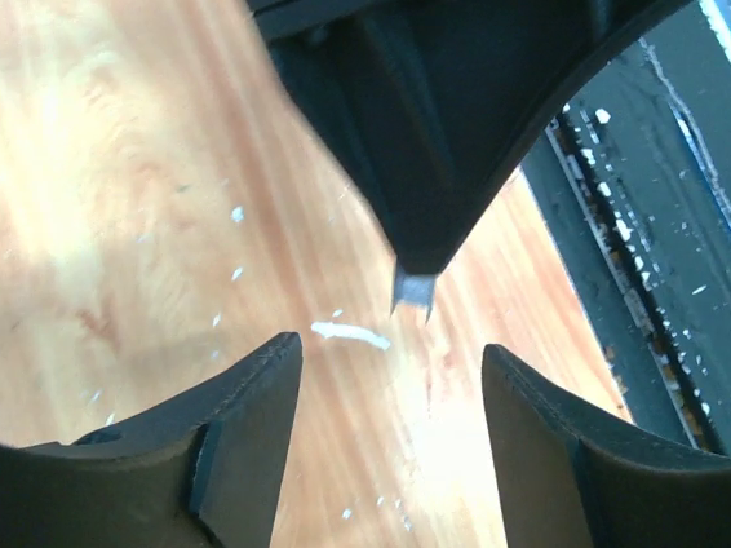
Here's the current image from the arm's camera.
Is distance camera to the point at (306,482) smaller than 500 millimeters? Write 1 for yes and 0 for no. 1
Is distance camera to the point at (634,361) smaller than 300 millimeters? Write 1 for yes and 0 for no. 1
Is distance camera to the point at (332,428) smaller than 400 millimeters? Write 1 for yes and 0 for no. 1
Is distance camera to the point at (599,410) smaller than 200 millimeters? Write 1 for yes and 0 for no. 1
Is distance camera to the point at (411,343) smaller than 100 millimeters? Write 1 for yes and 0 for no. 0
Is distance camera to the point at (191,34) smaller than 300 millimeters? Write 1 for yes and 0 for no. 1
